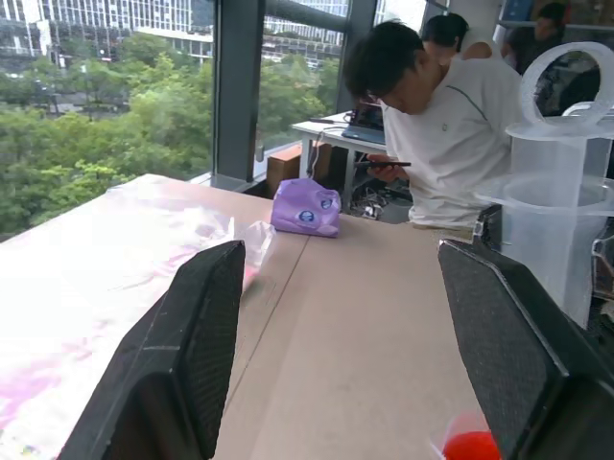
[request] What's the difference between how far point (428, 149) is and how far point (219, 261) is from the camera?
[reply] Approximately 36.6 inches
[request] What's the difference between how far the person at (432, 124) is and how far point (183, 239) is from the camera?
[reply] Approximately 15.5 inches
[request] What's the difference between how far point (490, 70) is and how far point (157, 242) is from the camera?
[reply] Approximately 13.7 inches
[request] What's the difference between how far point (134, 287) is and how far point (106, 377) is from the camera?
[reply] Approximately 16.2 inches
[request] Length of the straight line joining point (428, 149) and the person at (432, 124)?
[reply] Approximately 2.5 inches
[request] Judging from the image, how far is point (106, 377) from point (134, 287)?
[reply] Approximately 17.7 inches
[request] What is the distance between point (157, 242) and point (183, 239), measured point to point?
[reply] Approximately 1.5 inches
